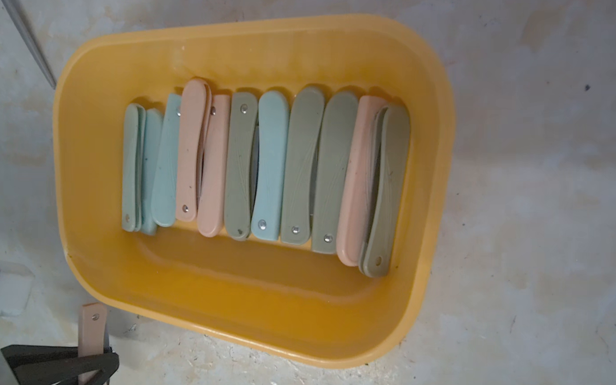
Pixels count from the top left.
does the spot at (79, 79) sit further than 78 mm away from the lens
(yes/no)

yes

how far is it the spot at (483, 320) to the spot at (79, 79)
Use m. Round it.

0.31 m

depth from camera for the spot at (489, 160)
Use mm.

199 mm

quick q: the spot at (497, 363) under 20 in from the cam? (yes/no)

yes

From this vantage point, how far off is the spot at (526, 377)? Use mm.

198 mm

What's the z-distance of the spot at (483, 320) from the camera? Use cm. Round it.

20 cm

